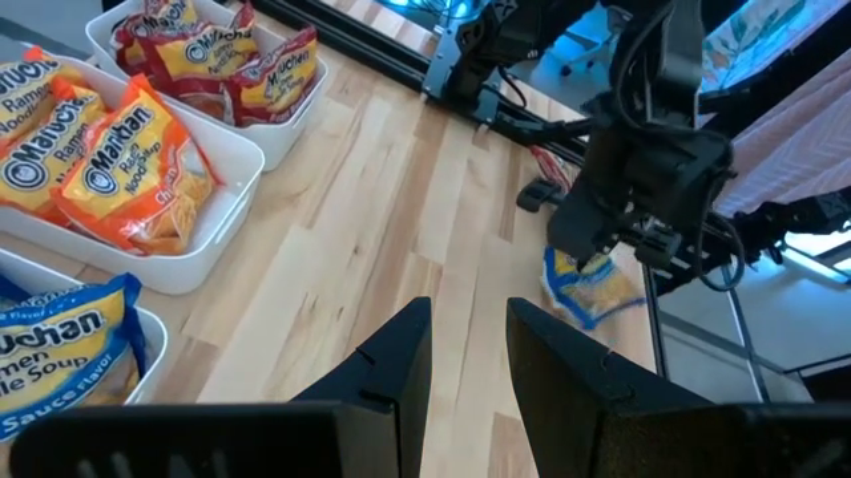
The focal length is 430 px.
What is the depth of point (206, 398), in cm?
34.3
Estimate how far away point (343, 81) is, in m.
0.626
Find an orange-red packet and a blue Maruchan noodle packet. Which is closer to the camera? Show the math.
Orange-red packet: at (130, 194), depth ≈ 32.2 cm
Blue Maruchan noodle packet: at (592, 292), depth ≈ 53.7 cm
Comparison: 32.2 < 53.7
Answer: orange-red packet
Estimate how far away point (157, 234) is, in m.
0.338
